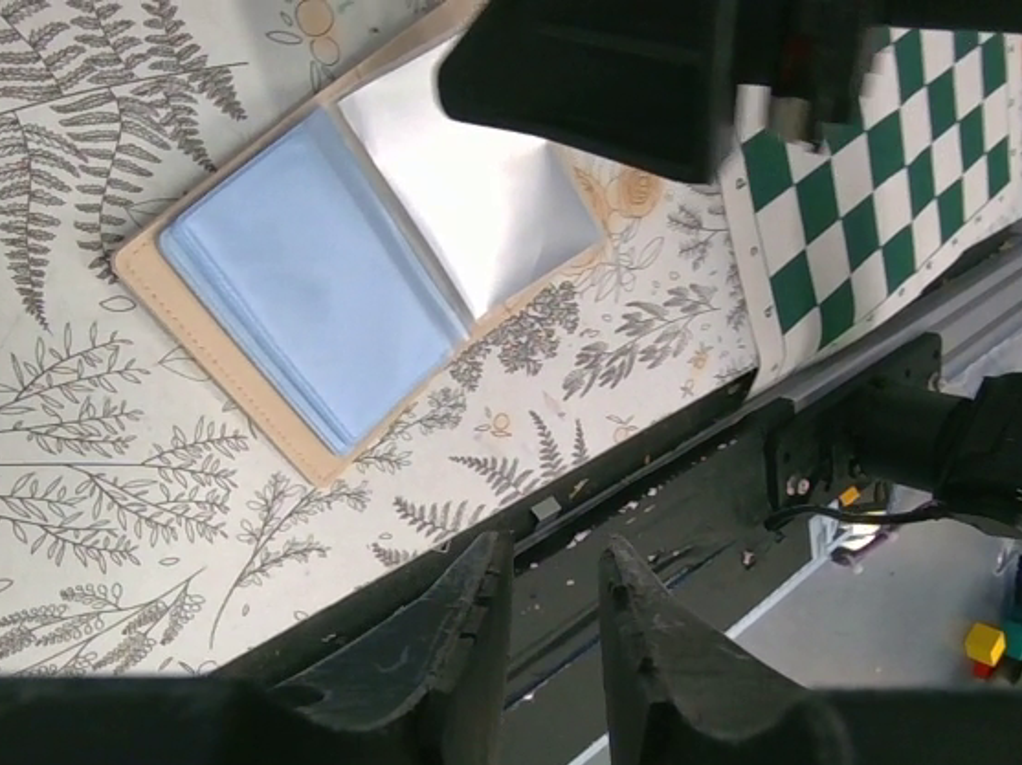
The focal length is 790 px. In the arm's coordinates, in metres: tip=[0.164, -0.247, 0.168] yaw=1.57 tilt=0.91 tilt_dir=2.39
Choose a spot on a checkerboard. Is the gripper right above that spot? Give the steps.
Checkerboard: pixel (859, 215)
Going straight down, the gripper lands at: (251, 414)
Offset right in the image ≈ 0.371 m
Offset up in the image ≈ 0.070 m
Image right, in the arm's axes = (cos(yaw), sin(yaw)) = (cos(1.57), sin(1.57)) = (0.001, 1.000)
Image up, in the arm's axes = (-sin(yaw), cos(yaw)) = (-1.000, 0.001)
Move = offset right × image right + offset up × image up = 0.371 × (0.001, 1.000) + 0.070 × (-1.000, 0.001) = (-0.070, 0.371) m
Target = tip + move = (0.164, -0.247) + (-0.070, 0.371) = (0.094, 0.124) m
Length of the move = √((-0.070)² + 0.371²) = 0.378 m
Lined up (within 0.02 m)? 0.378 ≥ 0.02, so no
